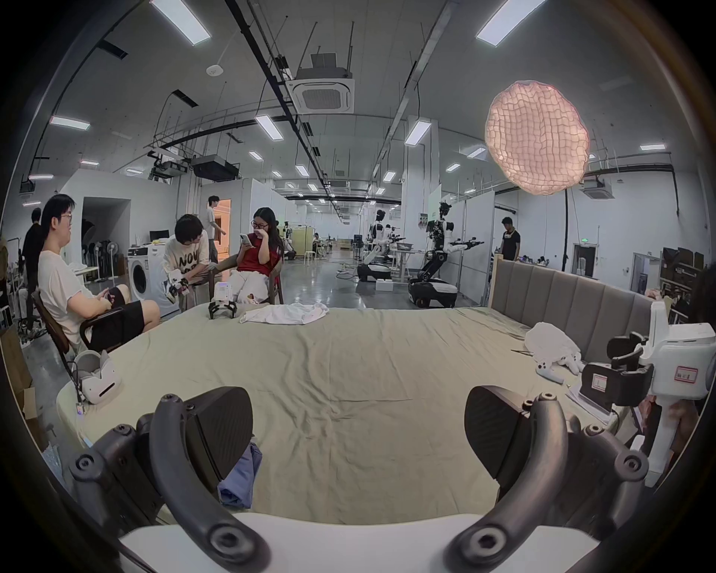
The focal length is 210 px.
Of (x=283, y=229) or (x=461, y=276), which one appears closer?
(x=461, y=276)

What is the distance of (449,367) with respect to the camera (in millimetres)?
647

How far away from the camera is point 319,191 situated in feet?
25.412

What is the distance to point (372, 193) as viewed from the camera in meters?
7.518

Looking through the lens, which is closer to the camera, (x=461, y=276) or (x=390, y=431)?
(x=390, y=431)

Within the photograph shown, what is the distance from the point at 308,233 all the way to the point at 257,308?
21.514ft

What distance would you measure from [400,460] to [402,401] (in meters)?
0.185

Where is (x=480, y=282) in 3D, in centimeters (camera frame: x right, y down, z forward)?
(187.7, -6.3, 291.5)

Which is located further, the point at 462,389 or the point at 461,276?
the point at 461,276

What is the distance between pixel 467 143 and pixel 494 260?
7166 mm

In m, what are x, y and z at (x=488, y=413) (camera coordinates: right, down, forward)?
(0.056, 0.055, 0.070)

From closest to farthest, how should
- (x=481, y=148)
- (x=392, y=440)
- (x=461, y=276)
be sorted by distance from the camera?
(x=392, y=440), (x=461, y=276), (x=481, y=148)

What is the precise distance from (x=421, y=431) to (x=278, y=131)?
5.556 m

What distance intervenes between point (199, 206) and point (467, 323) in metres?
8.578

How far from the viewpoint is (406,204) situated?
5900mm

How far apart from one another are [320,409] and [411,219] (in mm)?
6149

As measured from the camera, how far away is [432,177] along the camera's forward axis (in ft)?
18.614

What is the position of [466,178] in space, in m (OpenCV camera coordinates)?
(4.292, -4.309, 7.022)

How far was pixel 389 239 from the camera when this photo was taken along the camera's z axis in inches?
172.49

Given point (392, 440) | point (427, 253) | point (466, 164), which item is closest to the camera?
point (392, 440)

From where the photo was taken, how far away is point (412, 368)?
0.653 metres

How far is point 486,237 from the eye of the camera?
270.8cm

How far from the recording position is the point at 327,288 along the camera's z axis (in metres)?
3.929
